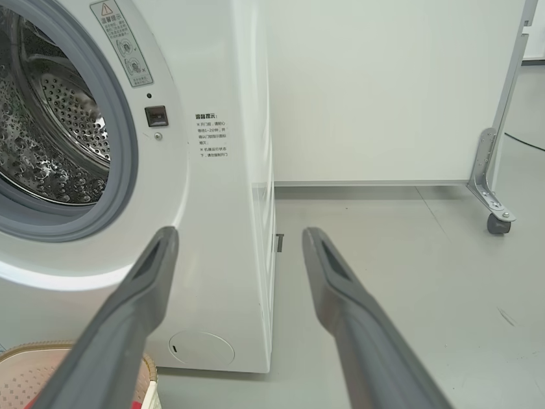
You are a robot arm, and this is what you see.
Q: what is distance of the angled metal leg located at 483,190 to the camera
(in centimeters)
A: ~95.0 centimeters
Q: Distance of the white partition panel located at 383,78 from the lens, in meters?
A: ~0.817 meters
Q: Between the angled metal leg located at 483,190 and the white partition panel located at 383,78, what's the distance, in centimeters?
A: ~42.6 centimeters
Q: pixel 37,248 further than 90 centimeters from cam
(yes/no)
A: no
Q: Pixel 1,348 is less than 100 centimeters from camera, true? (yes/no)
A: yes
